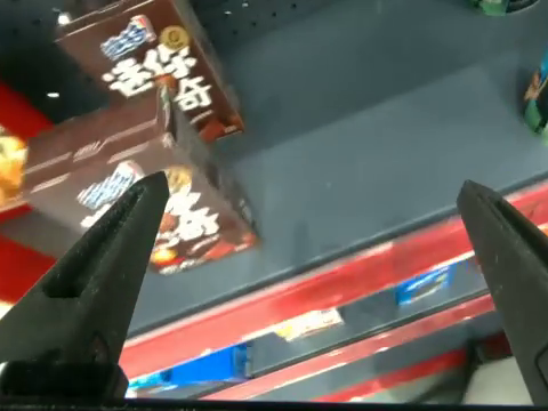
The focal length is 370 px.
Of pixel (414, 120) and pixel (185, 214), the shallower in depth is pixel (185, 214).
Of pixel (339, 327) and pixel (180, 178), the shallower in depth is pixel (180, 178).
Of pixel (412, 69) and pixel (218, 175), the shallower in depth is pixel (218, 175).
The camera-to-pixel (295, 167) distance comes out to 345 mm.
